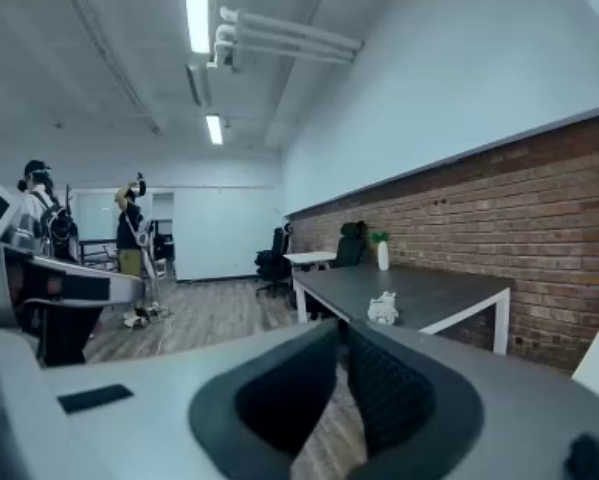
[INFO] the surface at [169, 92]/the surface at [557, 215] farther from lens: surface at [169, 92]
[INFO] closer one (the surface at [159, 90], the surface at [374, 80]): surface at [374, 80]
[INFO] depth of the surface at [235, 218] (m): 5.39
[INFO] farther from lens, the surface at [143, 309] or the surface at [360, 201]: surface at [143, 309]
[INFO] line length the surface at [360, 201] to the surface at [235, 218] (m): 3.74
[INFO] distance the surface at [143, 309] to the surface at [169, 92] (m): 3.40
